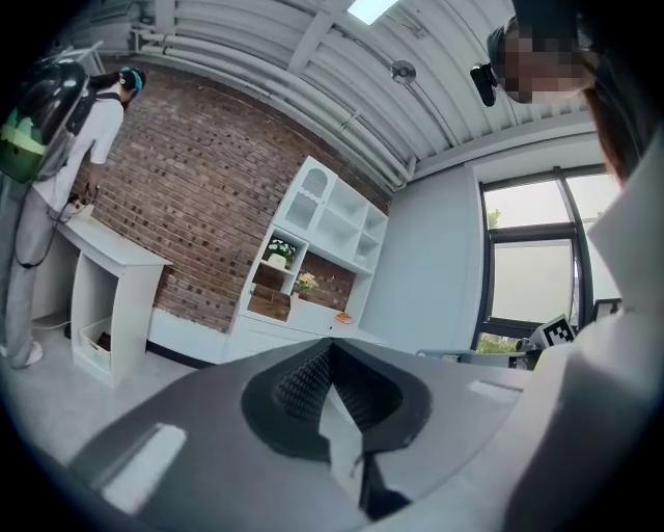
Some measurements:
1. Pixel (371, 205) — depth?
147.7 centimetres
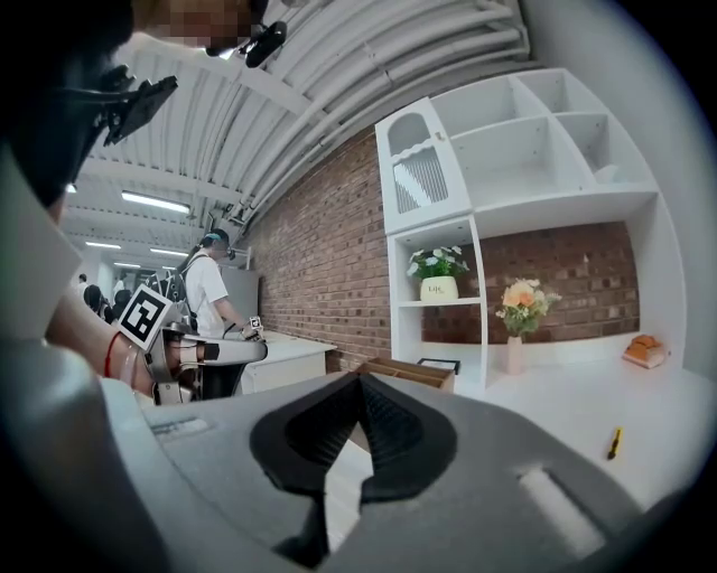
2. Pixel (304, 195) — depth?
165.0 centimetres
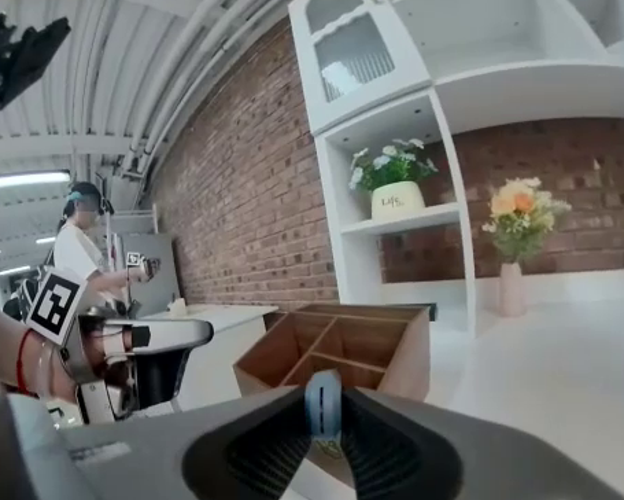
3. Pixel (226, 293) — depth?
143.5 centimetres
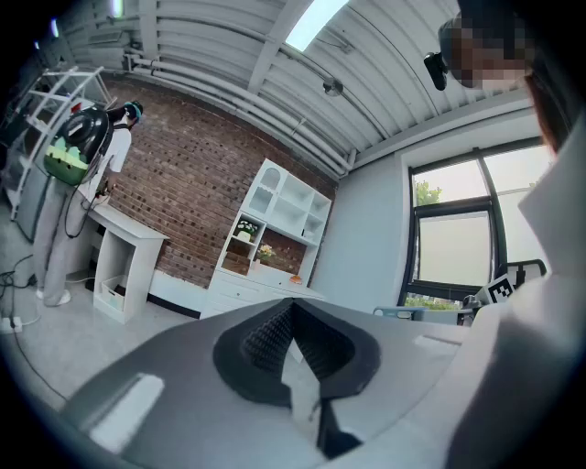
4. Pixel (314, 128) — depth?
184.2 centimetres
